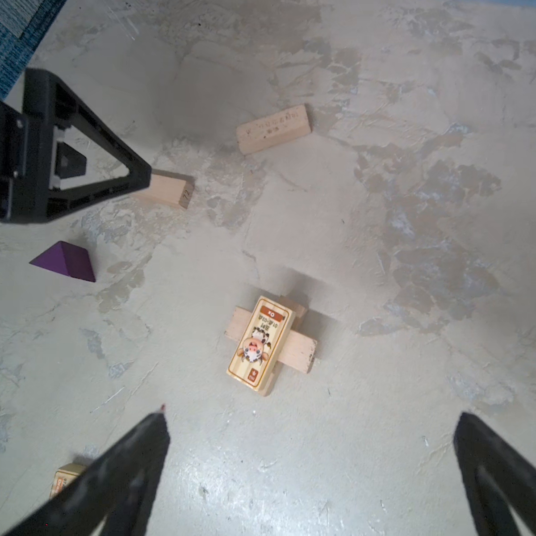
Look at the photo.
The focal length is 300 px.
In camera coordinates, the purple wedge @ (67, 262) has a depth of 29.8cm.
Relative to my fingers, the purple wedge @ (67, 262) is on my left.
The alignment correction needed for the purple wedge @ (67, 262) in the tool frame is 23.8cm left and 4.6cm down.
